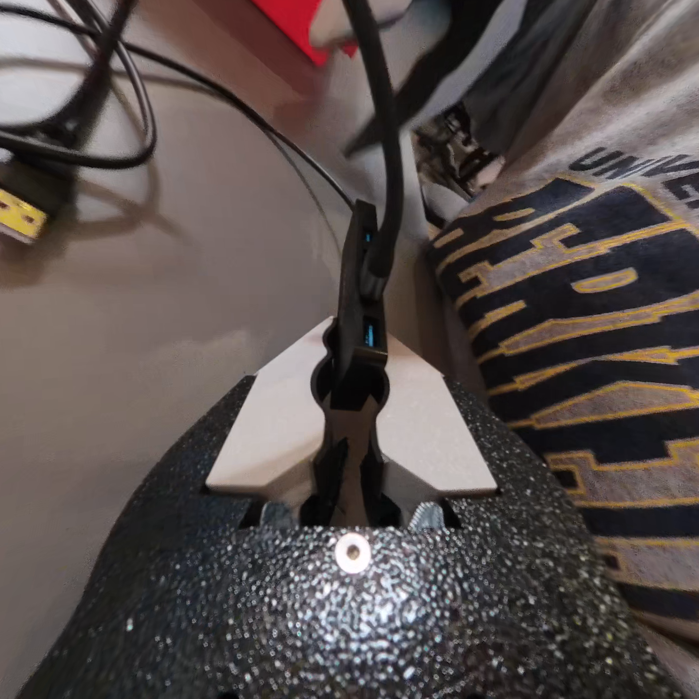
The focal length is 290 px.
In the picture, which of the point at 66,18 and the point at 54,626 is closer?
the point at 54,626

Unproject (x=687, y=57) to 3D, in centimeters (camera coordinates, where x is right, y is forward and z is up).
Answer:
(20.9, 18.2, 18.1)

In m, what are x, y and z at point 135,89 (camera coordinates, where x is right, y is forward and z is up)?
(-0.099, 0.136, 0.120)

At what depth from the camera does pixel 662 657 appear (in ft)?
0.44

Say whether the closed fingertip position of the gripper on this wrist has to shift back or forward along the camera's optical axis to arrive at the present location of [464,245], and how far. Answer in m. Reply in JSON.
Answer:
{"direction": "forward", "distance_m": 0.086}

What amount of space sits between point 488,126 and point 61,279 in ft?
1.22

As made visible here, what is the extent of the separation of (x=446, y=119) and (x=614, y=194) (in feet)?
10.85

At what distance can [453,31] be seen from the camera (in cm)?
12.8

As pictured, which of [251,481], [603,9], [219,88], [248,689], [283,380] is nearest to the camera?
[248,689]

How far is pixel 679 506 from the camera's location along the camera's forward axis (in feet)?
0.44

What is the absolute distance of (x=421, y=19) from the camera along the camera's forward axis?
5.30 inches

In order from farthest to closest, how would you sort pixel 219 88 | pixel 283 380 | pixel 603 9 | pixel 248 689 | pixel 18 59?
1. pixel 603 9
2. pixel 219 88
3. pixel 18 59
4. pixel 283 380
5. pixel 248 689

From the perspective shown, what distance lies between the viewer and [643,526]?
0.458 ft

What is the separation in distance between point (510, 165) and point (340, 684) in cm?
34.8

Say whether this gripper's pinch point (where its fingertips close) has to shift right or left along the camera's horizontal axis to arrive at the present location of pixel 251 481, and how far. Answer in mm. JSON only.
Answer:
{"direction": "left", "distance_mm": 22}

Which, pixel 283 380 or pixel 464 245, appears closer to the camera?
pixel 283 380

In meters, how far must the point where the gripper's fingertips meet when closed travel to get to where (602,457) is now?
0.15

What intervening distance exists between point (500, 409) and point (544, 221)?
132 millimetres

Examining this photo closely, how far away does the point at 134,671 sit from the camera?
38mm

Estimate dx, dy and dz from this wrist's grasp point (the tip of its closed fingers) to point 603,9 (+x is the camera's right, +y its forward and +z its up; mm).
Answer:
(190, 67, 239)

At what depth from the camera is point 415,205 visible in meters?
0.33

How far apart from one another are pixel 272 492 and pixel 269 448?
0.43 inches

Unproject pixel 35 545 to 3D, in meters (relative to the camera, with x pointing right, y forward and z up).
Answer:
(-0.084, 0.079, -0.053)

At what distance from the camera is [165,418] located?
0.11 m

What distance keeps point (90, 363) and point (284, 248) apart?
11.2 centimetres

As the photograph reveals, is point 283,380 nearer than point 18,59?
Yes

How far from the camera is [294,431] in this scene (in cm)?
7.6
